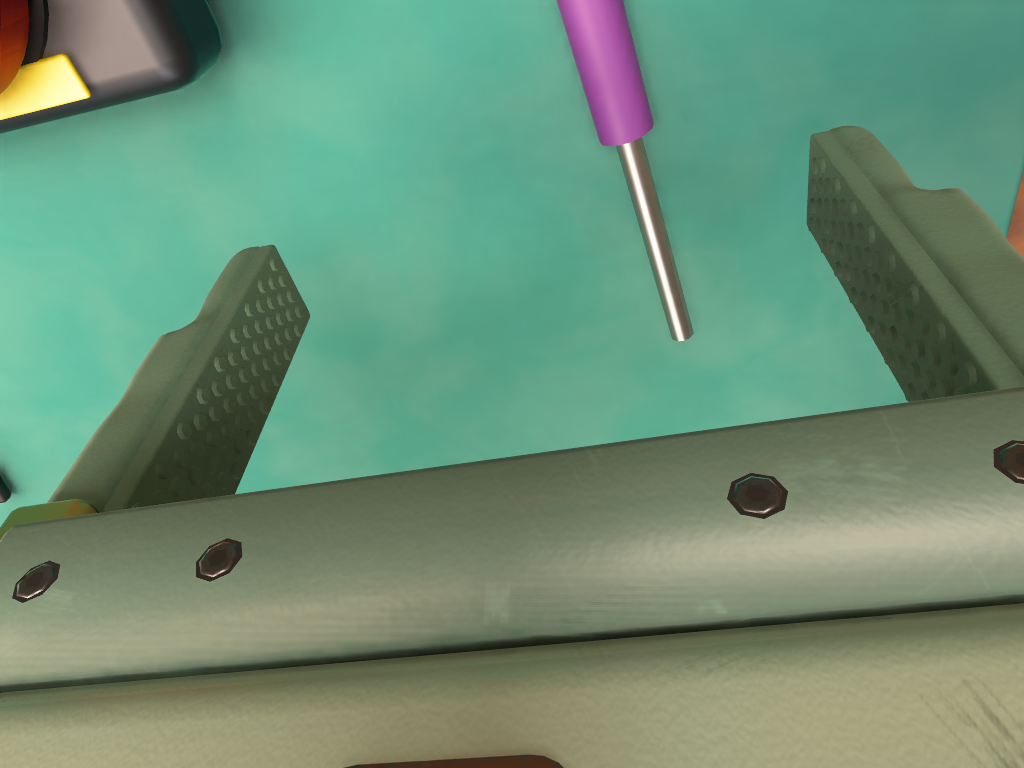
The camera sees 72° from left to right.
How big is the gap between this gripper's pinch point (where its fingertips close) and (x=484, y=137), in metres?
0.063

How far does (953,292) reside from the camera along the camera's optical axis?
0.299 feet

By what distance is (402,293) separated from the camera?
0.771 ft

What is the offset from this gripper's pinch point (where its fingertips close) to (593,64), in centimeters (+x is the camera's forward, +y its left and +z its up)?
(2.9, -1.6, 4.9)

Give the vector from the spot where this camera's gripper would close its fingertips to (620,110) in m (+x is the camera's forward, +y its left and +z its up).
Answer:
(0.036, -0.024, 0.040)

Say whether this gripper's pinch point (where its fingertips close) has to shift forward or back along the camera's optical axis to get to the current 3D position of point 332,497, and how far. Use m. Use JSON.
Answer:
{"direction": "back", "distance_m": 0.079}

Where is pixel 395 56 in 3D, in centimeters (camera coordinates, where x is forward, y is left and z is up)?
(18.5, 3.1, 8.6)

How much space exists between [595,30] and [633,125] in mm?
26

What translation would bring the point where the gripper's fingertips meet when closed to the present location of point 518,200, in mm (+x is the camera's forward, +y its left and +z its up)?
(61, 3, 23)

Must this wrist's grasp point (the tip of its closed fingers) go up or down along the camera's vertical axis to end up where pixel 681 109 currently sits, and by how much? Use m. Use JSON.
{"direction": "up", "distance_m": 0.043}

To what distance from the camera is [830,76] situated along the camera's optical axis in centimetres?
18.3

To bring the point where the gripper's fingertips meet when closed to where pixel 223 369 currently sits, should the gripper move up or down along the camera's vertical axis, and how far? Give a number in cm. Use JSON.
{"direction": "down", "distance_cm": 2.9}

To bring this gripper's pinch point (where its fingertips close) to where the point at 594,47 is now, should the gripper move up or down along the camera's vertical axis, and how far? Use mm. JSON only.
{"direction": "up", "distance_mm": 52}

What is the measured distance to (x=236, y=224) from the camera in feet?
0.723

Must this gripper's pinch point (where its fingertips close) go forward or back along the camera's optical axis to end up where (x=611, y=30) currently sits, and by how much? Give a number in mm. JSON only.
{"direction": "forward", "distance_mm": 24}

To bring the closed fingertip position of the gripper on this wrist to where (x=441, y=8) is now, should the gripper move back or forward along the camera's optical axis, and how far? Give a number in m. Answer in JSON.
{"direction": "forward", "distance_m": 0.028}

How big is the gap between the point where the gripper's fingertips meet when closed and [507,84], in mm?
63

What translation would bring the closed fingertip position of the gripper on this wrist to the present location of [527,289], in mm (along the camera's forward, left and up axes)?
(82, 0, -1)
